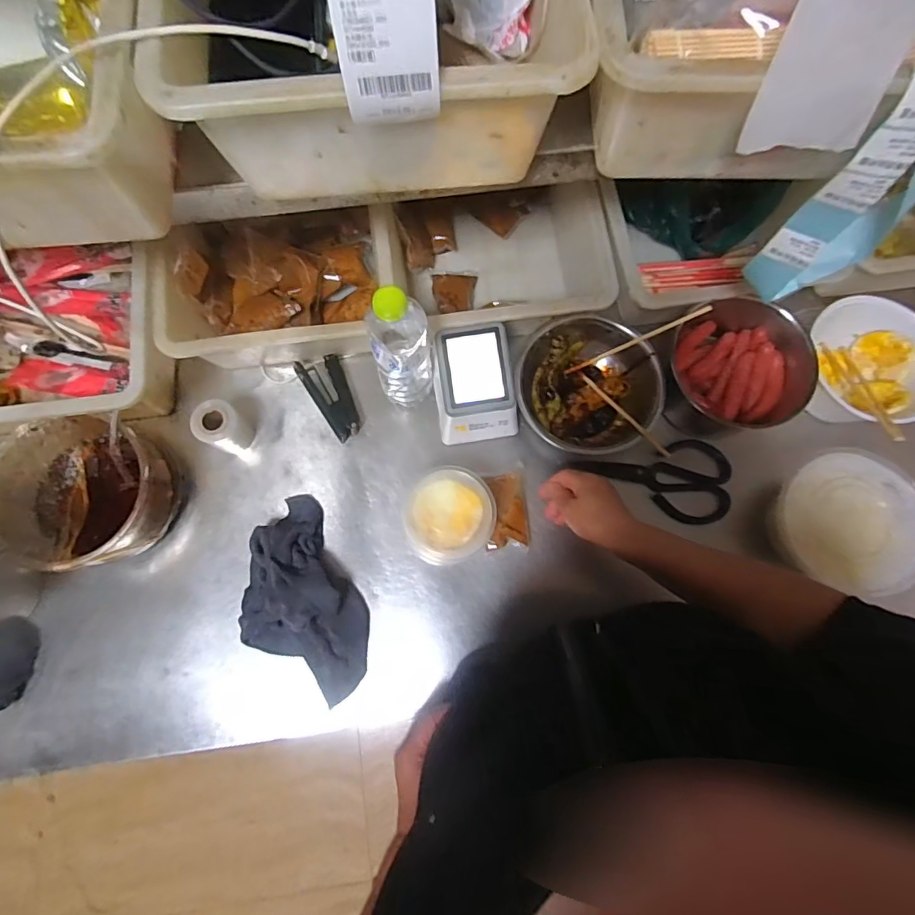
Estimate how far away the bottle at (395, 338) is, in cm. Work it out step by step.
Edges: (389, 285), (409, 406)
Physical size ≈ 13.8 cm
Size in pixels = √((409 - 389)² + (406 - 285)²) = 123 px
Focal length ≈ 500 px
Depth = focal length × physical size / size in pixels = 500 × 13.8 / 123 = 56.1 cm
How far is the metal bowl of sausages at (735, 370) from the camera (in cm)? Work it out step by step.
Edges: (670, 364), (818, 364)
Physical size ≈ 19.1 cm
Size in pixels = 818 - 670 = 148 px
Depth = focal length × physical size / size in pixels = 500 × 19.1 / 148 = 64.5 cm
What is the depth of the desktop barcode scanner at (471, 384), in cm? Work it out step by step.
Edges: (466, 328), (481, 441)
Physical size ≈ 14.2 cm
Size in pixels = √((481 - 466)² + (441 - 328)²) = 114 px
Depth = focal length × physical size / size in pixels = 500 × 14.2 / 114 = 62.3 cm
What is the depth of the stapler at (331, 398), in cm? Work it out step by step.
Edges: (295, 362), (347, 442)
Physical size ≈ 12.3 cm
Size in pixels = √((347 - 295)² + (442 - 362)²) = 95 px
Depth = focal length × physical size / size in pixels = 500 × 12.3 / 95 = 64.7 cm
